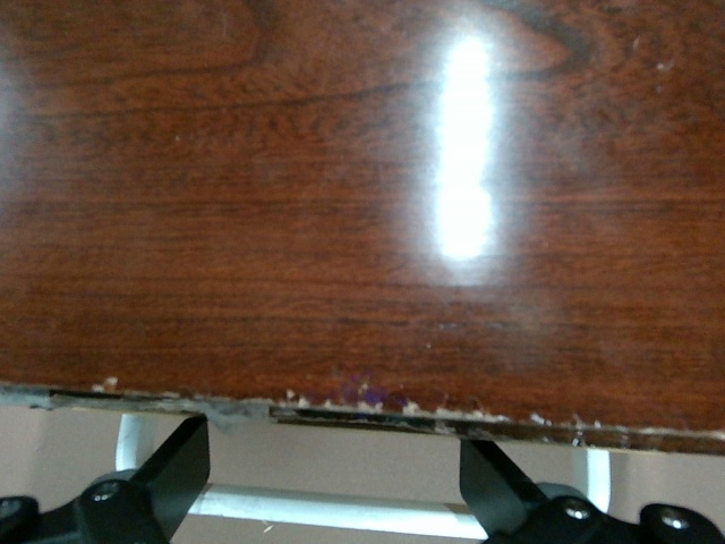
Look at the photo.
Q: What's the distance to the white bar located at (339,510) from the camera position? Use a full sentence.
A: The distance from the camera to the white bar located at (339,510) is 0.185 m.
Q: How far off is the spot at pixel (96,376) from whoever took this picture? Use a full sentence.
A: The spot at pixel (96,376) appears at a camera distance of 0.104 m.
Q: Is the spot at pixel (307,178) further away from the camera than the spot at pixel (354,476)? (Y/N)
A: N
Q: What's the range from the camera to the spot at pixel (385,282)? Use a full sentence.
A: The z-distance from the camera to the spot at pixel (385,282) is 0.107 m.
Q: How far is the spot at pixel (474,270) from where the picture was taken? Use a full sentence.
A: The spot at pixel (474,270) is at a depth of 0.107 m.
Q: Check whether the distance from the camera to the spot at pixel (478,87) exceeds 0.2 m. (Y/N)
A: N
